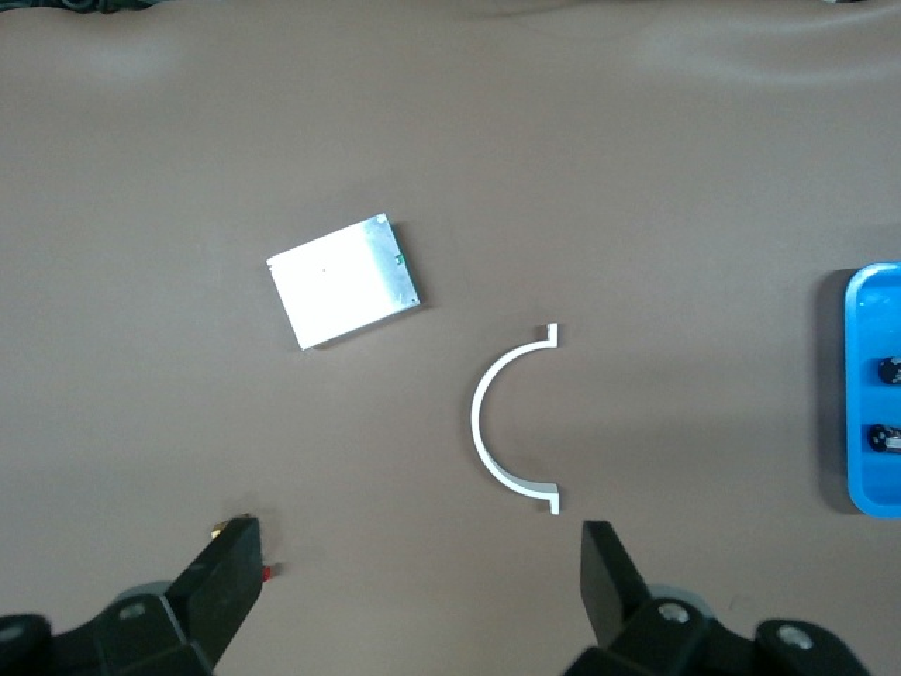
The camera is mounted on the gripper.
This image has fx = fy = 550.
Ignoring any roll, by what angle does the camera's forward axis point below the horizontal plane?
89 deg.
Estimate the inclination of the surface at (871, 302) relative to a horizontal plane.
1 deg.
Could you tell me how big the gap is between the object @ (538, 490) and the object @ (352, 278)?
10.1 centimetres.
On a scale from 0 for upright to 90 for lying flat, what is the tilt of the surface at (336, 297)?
89 deg.
